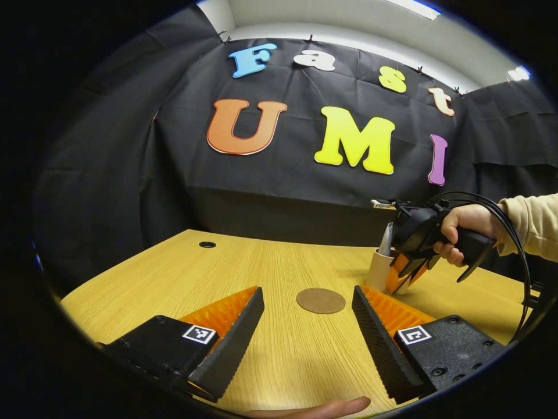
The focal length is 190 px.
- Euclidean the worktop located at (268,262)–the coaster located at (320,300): 198 mm
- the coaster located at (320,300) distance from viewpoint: 281 mm
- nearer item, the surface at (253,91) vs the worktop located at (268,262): the worktop located at (268,262)
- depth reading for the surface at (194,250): 458 mm
